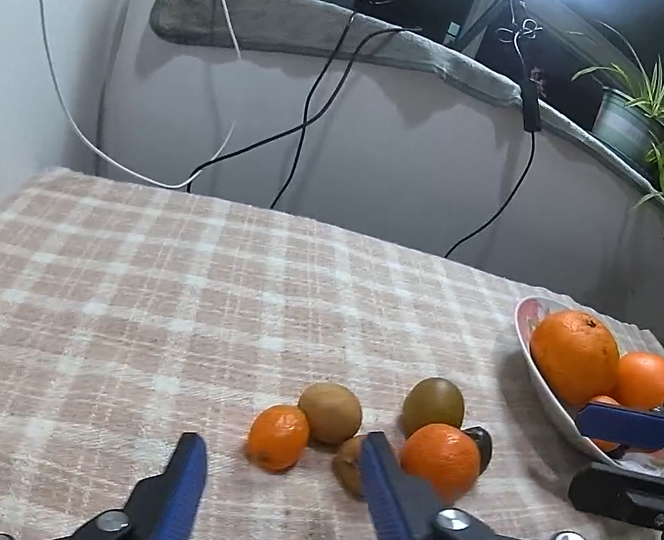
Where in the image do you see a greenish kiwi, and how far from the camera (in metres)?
[433,406], 0.182 metres

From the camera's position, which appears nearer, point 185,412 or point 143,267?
point 185,412

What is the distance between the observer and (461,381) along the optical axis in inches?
9.61

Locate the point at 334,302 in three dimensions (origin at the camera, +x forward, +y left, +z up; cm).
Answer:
(26.0, -0.1, -2.1)

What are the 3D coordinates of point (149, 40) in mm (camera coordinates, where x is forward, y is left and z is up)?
(374, 190, 266)

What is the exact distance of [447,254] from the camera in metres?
0.576

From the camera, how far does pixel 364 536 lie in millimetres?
139

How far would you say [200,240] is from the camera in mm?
269

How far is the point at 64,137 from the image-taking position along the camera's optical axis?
33.2cm

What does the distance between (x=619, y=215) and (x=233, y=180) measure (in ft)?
1.969

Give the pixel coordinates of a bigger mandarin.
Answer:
[441,461]

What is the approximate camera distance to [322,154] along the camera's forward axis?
1.582 ft

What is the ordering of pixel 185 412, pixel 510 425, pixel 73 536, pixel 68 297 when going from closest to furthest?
pixel 73 536 < pixel 185 412 < pixel 68 297 < pixel 510 425

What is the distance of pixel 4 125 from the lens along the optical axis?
21.8 centimetres

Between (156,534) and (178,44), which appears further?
(178,44)

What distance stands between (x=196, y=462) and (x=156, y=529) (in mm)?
33

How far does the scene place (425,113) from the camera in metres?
0.461

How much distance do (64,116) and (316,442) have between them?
376 mm

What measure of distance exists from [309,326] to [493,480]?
0.137m

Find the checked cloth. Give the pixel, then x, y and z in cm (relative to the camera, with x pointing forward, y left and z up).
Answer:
[42,309], at (17.4, 15.0, -1.5)
